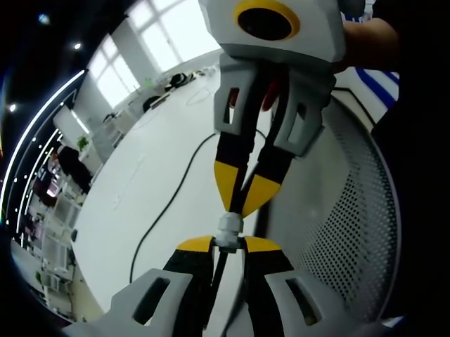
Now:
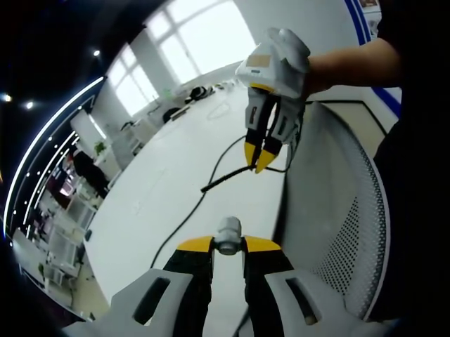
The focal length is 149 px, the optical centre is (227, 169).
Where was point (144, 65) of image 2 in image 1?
[125, 55]
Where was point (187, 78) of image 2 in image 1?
[168, 66]
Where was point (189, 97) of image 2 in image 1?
[169, 84]
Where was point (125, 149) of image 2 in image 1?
[106, 142]
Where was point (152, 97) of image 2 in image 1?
[134, 88]
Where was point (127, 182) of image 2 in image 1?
[108, 175]
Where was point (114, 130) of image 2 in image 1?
[97, 123]
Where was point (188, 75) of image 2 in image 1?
[169, 63]
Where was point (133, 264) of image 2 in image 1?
[116, 262]
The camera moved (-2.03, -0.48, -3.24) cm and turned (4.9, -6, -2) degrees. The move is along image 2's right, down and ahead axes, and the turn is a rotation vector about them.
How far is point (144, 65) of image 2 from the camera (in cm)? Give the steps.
In image 1: (125, 55)
Lens distortion: too large to triangulate
Depth by eye: about 223.9 cm
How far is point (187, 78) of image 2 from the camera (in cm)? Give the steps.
In image 1: (168, 66)
Lens distortion: too large to triangulate
Depth by eye: about 232.7 cm
